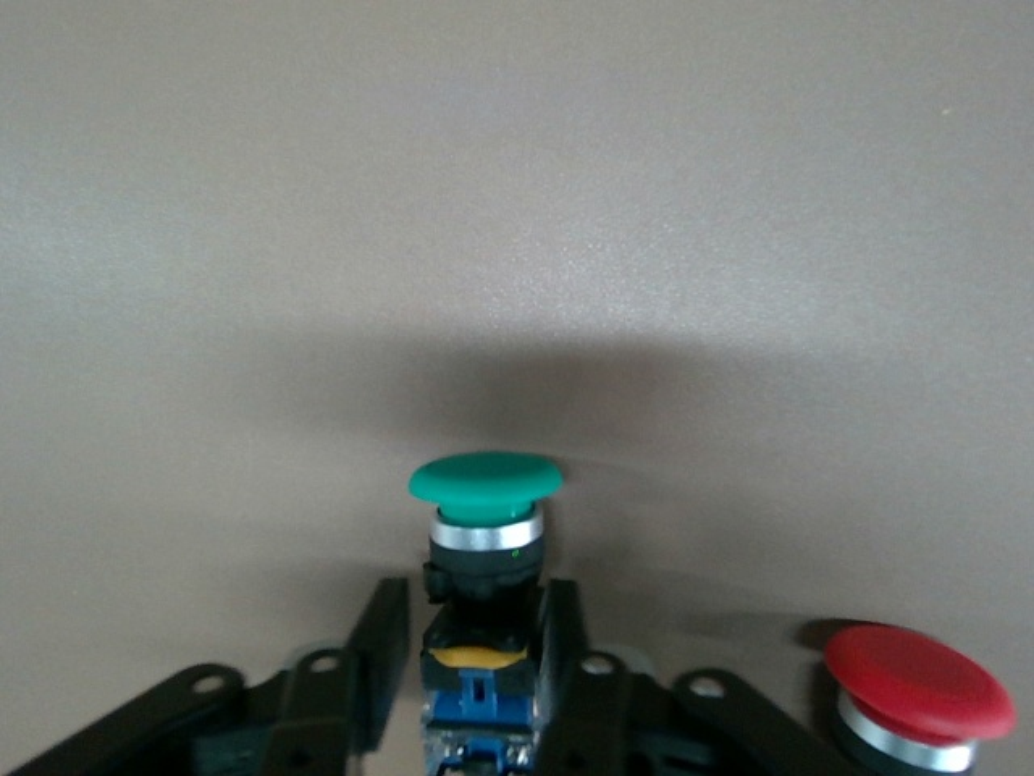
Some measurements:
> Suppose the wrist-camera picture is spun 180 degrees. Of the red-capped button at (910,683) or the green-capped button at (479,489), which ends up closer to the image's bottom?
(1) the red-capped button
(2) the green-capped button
2
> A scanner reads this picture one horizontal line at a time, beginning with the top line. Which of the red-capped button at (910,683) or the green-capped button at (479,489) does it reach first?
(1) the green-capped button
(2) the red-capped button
1
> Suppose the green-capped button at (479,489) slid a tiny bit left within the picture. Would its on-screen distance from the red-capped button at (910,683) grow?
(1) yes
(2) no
1
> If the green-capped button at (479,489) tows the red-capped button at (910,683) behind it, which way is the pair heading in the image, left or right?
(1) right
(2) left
2
